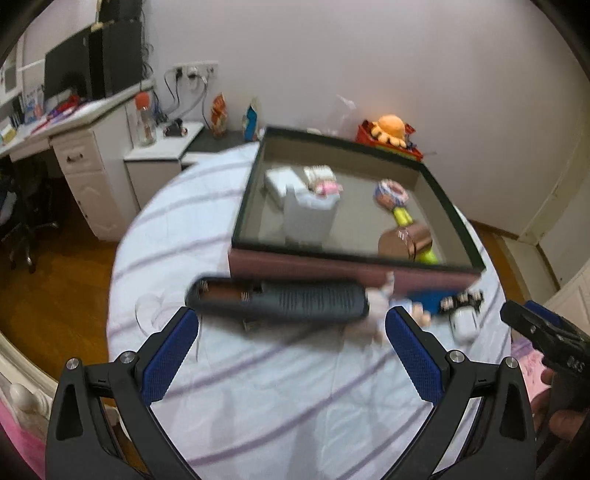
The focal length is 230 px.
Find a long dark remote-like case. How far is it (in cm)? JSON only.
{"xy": [280, 301], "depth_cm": 17.1}
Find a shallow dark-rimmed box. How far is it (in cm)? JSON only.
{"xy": [457, 218], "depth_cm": 25.1}
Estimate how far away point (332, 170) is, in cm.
35.5
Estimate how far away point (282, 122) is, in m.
1.081
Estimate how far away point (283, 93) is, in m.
0.958
